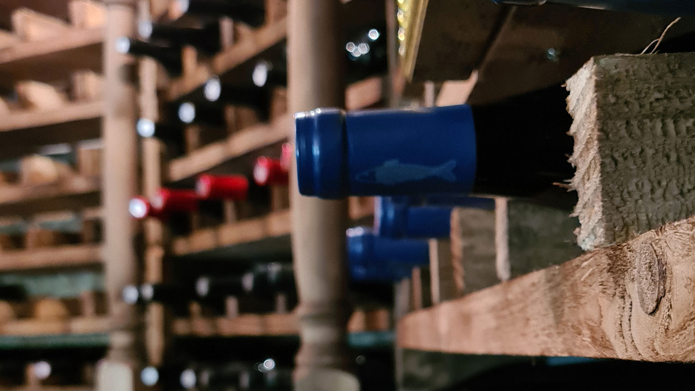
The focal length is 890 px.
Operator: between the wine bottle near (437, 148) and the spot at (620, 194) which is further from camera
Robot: The wine bottle near (437, 148)
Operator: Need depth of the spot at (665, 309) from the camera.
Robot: About 0.221 meters
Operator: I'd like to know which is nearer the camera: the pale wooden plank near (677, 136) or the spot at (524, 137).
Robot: The pale wooden plank near (677, 136)
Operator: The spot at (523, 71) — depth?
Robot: About 0.417 meters
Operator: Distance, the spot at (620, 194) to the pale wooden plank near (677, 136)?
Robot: About 0.024 meters
